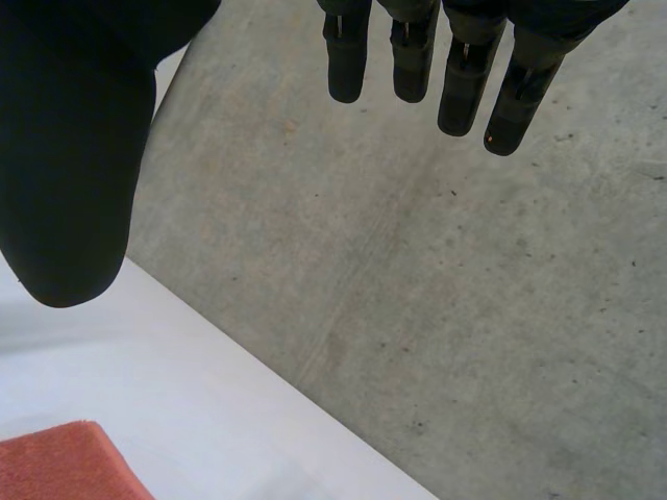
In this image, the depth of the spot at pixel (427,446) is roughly 64.2 cm.
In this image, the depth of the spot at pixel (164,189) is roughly 88.5 cm.
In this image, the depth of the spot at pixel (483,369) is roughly 62.3 cm.
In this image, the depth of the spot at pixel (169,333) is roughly 67.1 cm.
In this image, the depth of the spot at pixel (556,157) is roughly 61.0 cm.
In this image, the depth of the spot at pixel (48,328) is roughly 51.9 cm.
